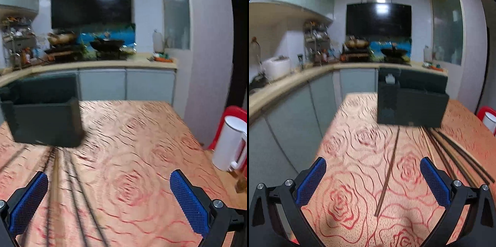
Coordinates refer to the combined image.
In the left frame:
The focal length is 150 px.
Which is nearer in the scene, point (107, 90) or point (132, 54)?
point (107, 90)

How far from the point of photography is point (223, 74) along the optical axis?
787 mm

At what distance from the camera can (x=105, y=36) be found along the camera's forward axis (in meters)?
1.20

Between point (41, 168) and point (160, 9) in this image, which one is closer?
point (41, 168)

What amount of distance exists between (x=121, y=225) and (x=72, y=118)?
0.755ft

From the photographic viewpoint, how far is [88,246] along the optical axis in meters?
0.15

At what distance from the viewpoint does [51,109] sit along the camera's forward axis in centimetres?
29.1

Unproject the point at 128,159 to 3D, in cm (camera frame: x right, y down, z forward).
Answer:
(1.1, 7.5, 31.7)

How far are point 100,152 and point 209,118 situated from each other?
90.1cm

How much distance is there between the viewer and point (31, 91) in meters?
0.32

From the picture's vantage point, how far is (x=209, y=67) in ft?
2.55

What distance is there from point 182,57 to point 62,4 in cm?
130.1

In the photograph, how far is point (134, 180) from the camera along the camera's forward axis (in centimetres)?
26.4

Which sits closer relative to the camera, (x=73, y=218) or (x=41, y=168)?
(x=73, y=218)

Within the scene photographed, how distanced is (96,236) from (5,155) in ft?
1.02

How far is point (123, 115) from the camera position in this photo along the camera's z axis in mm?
499

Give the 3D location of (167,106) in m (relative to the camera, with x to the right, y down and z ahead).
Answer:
(0.174, -0.067, 0.574)
